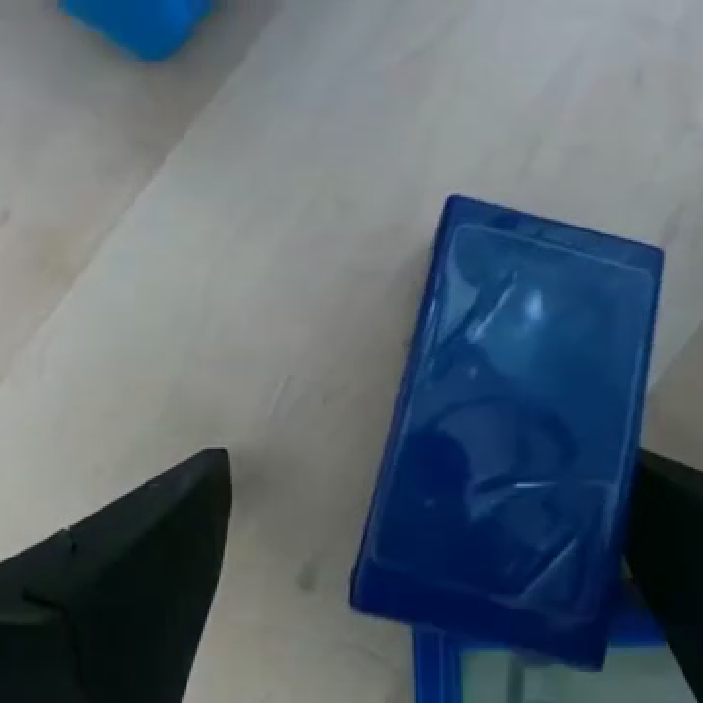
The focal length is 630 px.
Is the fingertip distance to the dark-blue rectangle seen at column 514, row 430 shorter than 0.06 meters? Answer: yep
